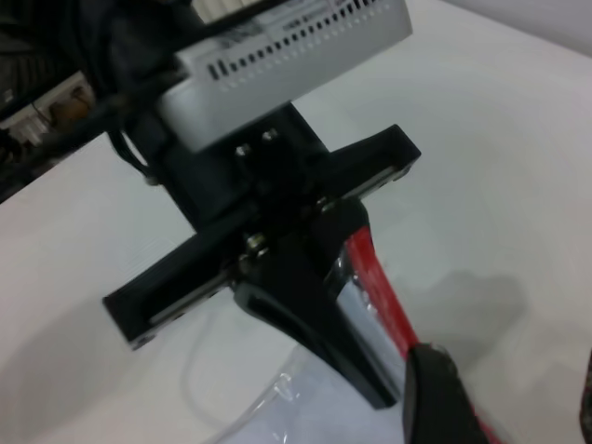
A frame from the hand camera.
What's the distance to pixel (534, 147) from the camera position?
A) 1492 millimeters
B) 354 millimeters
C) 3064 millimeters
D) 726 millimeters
B

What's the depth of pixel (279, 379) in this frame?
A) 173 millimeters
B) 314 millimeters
B

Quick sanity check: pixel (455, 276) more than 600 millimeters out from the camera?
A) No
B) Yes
A

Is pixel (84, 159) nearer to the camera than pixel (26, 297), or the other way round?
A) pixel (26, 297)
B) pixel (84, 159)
A

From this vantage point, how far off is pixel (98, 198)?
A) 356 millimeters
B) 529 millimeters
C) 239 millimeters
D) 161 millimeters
B

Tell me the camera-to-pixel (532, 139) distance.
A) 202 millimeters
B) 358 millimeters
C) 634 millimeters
B

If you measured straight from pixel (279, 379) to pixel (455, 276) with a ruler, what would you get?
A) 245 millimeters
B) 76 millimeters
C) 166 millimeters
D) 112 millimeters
D

